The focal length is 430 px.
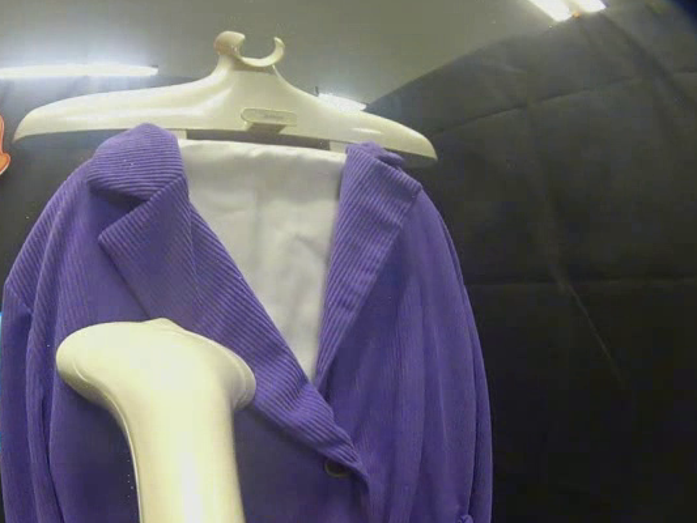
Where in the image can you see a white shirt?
(277, 233)

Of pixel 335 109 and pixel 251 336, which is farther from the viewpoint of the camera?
pixel 335 109

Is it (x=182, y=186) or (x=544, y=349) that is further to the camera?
(x=544, y=349)

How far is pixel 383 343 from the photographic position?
1.003ft

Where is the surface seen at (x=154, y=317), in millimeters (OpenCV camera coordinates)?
(-108, 34, 220)

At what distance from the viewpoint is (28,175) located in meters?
0.686

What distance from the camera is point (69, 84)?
81.7 centimetres

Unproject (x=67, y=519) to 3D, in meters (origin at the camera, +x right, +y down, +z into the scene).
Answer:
(-0.156, 0.171, 0.165)

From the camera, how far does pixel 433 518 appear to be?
295mm

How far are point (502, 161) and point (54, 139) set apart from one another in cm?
77.6

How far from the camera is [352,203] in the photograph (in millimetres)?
322

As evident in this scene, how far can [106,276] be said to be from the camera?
0.725ft

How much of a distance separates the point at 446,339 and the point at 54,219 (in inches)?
12.04

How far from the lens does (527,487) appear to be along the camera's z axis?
65.9 centimetres

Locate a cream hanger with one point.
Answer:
(225,109)

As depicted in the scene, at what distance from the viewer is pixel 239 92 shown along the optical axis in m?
0.339

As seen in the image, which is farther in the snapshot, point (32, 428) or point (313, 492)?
point (313, 492)

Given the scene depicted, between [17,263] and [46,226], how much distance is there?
0.034m

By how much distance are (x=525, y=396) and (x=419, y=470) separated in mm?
524

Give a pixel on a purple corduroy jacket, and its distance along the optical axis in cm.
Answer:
(402, 390), 30.1 cm
